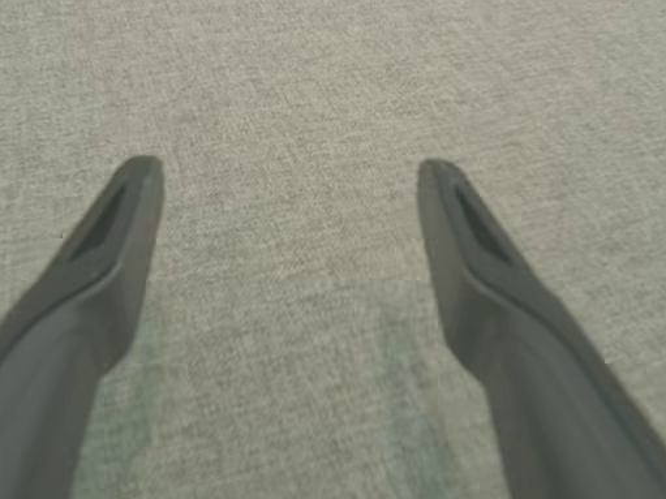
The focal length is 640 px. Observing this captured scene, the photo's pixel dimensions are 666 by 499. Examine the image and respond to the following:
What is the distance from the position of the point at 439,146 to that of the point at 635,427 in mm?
102

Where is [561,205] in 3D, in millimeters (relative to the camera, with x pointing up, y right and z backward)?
(11, 53, -155)

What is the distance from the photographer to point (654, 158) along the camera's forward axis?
171mm

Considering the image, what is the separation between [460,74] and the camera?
183 millimetres

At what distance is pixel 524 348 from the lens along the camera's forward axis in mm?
77

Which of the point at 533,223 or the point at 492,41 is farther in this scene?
the point at 492,41

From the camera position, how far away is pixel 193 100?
0.159 metres

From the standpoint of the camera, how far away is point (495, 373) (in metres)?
0.082

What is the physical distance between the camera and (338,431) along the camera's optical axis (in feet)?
0.373

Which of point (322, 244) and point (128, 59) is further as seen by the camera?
point (128, 59)

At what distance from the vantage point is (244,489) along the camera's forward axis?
10.6 centimetres

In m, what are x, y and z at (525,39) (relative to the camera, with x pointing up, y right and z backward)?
(0.067, 0.062, -0.201)

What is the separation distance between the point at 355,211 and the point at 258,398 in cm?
4.8

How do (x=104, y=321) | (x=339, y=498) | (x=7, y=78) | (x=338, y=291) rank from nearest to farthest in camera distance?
(x=104, y=321)
(x=339, y=498)
(x=338, y=291)
(x=7, y=78)

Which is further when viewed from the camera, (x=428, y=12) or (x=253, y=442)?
(x=428, y=12)

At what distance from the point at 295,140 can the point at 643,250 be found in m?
0.083

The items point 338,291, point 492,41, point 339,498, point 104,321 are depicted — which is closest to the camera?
point 104,321

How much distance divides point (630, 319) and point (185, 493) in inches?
3.66

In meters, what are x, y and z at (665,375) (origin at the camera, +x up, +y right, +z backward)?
(-0.024, 0.063, -0.132)

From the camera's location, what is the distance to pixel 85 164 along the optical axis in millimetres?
141

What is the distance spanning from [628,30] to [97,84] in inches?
6.89

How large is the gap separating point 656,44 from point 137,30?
6.64 inches

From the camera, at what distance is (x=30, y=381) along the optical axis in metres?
0.066
